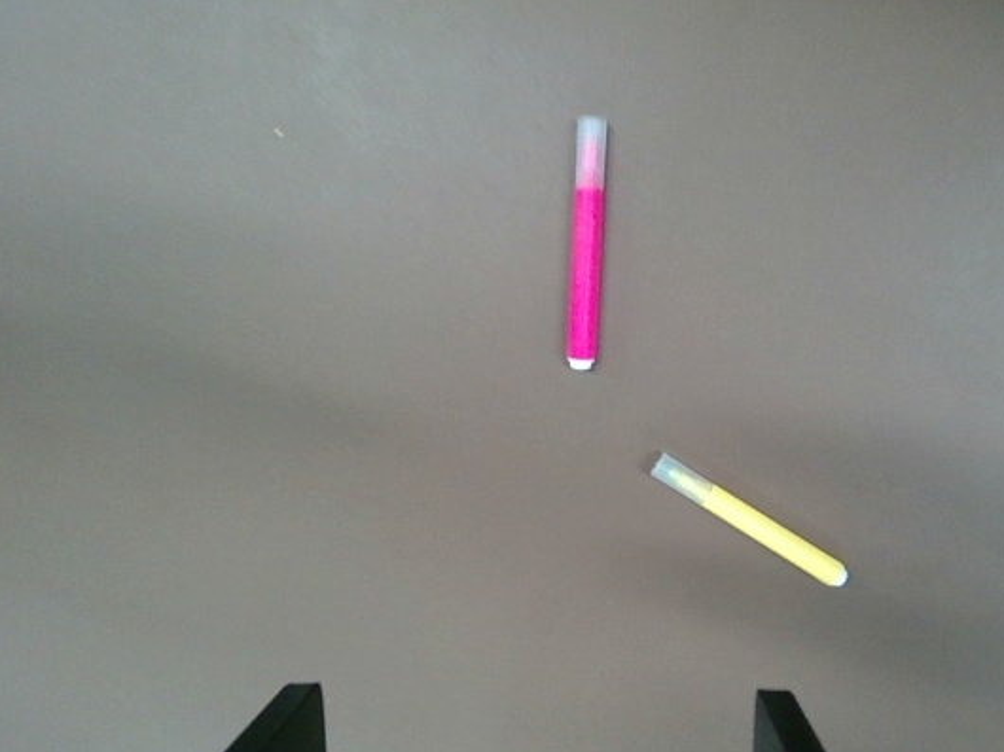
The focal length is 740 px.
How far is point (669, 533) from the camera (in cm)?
44.6
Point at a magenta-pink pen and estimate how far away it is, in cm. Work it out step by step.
Location: (593, 129)
Edge pixels: (581, 370), (592, 118)
Apparent size = sqrt((592 - 581)**2 + (370 - 118)**2) = 252 px
Actual size ~ 13.3 cm
Depth = focal length * actual size / apparent size = 740 * 13.3 / 252 = 39.1 cm
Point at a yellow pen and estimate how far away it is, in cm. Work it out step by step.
Location: (669, 470)
Edge pixels: (656, 462), (843, 580)
Apparent size = sqrt((843 - 656)**2 + (580 - 462)**2) = 221 px
Actual size ~ 13.3 cm
Depth = focal length * actual size / apparent size = 740 * 13.3 / 221 = 44.5 cm
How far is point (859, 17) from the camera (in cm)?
36.9
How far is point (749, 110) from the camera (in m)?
0.384
